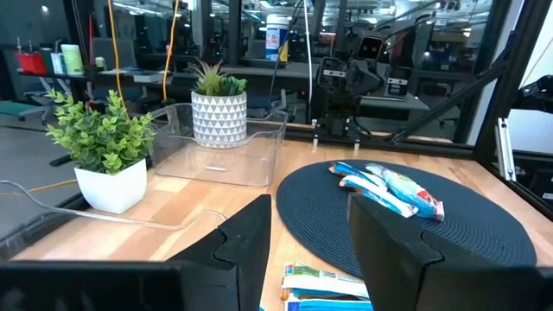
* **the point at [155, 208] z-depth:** 0.43 metres
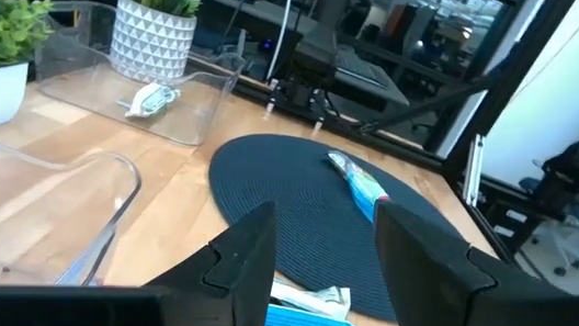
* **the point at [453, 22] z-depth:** 3.33 metres
